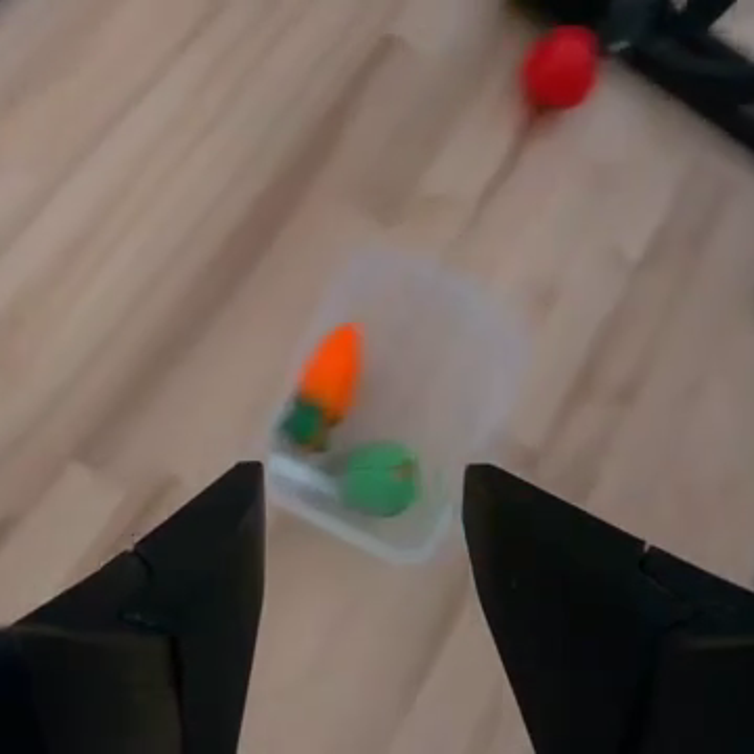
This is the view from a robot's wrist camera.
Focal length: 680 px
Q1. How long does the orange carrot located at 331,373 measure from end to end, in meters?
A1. 0.060

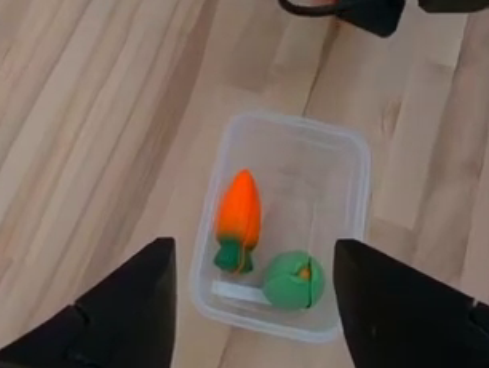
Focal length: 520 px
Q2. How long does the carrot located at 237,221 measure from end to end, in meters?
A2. 0.087

